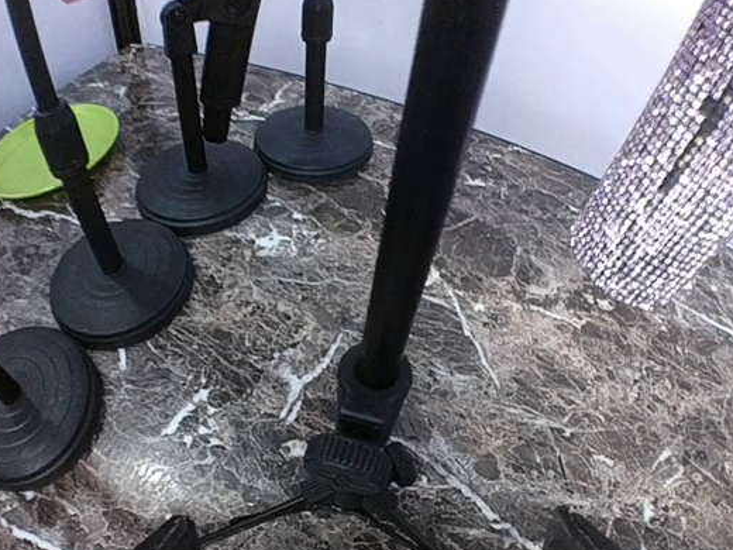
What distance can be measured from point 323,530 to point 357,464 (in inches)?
6.02

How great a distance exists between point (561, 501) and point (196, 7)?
37.9cm

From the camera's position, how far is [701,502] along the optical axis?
0.25 m

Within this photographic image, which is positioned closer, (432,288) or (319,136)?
(432,288)

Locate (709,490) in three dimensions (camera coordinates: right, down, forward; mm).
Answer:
(238, 145, 251)

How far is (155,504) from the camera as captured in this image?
8.94 inches

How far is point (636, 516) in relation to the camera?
9.50 inches

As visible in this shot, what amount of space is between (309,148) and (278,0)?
240mm

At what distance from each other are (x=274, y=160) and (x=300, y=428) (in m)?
0.23

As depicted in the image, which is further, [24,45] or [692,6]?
[692,6]

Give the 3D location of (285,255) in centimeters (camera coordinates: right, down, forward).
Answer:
(-5.9, -1.4, 34.9)

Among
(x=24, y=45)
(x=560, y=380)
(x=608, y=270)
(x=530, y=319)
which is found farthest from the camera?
(x=530, y=319)

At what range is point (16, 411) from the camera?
0.746 ft

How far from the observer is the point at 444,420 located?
27.7 cm

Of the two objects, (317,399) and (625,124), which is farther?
(625,124)

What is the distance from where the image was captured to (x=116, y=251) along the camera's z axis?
0.29 metres

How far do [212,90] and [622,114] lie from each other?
1.267ft

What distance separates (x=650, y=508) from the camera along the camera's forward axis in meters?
0.24

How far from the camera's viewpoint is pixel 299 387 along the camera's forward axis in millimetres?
284

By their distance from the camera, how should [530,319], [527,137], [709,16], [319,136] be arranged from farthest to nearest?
[527,137] → [319,136] → [530,319] → [709,16]

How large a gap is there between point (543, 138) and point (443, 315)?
277mm

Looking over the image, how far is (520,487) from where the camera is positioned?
0.25 m

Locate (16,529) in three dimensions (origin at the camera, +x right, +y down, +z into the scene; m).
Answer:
(-0.204, 0.143, 0.201)
